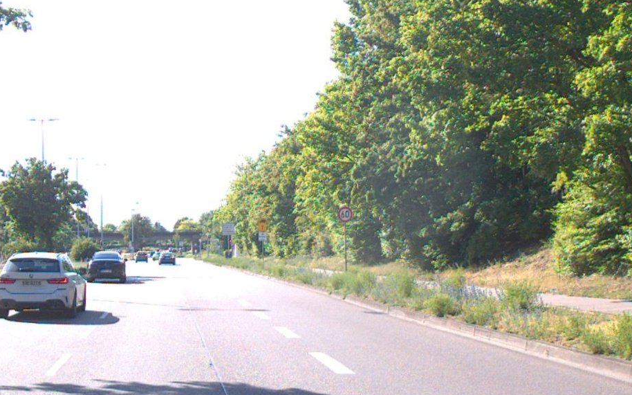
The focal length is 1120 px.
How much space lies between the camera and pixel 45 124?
76.8 meters

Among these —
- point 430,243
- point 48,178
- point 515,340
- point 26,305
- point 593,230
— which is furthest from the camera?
point 48,178

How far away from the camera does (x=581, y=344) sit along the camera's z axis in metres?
16.2

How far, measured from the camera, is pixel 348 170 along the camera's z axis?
5188 cm

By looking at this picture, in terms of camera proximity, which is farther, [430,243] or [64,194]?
[64,194]

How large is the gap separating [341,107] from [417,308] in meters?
26.4

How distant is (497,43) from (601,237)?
8.02 m

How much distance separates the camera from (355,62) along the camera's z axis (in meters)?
51.1

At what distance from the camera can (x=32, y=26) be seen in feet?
61.0

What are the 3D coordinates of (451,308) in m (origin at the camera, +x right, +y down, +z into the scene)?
(2.87, 2.26, 23.94)

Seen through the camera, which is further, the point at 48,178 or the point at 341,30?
the point at 48,178

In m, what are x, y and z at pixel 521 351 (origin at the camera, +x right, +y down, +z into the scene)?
(3.14, 2.25, 17.28)

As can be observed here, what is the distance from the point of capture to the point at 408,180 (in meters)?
45.7

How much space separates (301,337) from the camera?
774 inches

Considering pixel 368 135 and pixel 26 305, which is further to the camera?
pixel 368 135

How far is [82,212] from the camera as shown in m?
72.2

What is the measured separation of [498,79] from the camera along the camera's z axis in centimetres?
2440

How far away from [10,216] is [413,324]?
47.4m

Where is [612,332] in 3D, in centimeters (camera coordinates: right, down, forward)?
(427, 185, 1636)

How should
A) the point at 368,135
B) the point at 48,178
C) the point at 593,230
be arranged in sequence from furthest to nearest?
the point at 48,178
the point at 368,135
the point at 593,230

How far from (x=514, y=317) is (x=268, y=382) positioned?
27.3 ft

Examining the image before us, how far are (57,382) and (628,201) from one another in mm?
18432

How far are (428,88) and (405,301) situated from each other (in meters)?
5.46
